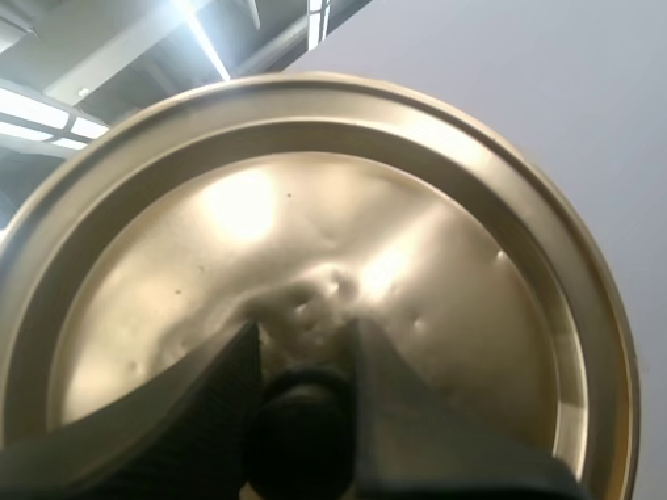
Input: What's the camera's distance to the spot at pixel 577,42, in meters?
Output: 0.415 m.
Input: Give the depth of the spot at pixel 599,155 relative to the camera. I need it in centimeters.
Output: 42.5 cm.
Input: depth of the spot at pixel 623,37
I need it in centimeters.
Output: 41.7 cm.
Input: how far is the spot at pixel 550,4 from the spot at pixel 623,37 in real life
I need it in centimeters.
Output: 7.1 cm.
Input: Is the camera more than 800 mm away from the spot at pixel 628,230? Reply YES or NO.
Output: NO.
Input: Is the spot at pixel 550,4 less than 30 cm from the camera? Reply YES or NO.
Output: NO.
